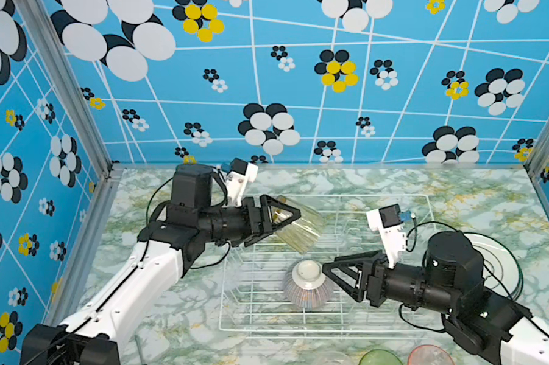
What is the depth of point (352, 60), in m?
1.023
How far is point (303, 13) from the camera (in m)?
0.950
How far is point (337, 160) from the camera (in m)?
1.265
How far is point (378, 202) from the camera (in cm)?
115.3
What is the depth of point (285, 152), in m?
1.237
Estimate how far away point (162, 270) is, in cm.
57.4
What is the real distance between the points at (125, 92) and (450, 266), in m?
0.874
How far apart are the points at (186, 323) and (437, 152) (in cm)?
79.2
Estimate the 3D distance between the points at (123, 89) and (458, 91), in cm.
81.0
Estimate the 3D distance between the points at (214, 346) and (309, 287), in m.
0.227
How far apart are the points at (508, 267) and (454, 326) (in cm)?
47.3
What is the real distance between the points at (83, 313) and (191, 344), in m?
0.456
